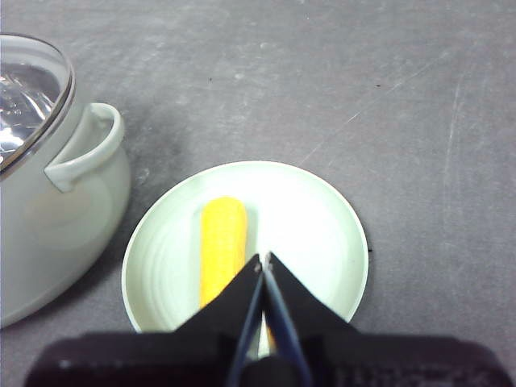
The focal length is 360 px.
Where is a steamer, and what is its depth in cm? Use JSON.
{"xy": [48, 202], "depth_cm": 25.1}
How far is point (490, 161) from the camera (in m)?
0.373
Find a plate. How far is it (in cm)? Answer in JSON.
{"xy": [314, 225], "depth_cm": 33.5}
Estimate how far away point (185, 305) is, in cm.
29.8
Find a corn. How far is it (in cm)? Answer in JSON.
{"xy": [222, 242], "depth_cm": 29.1}
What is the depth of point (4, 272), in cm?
24.5
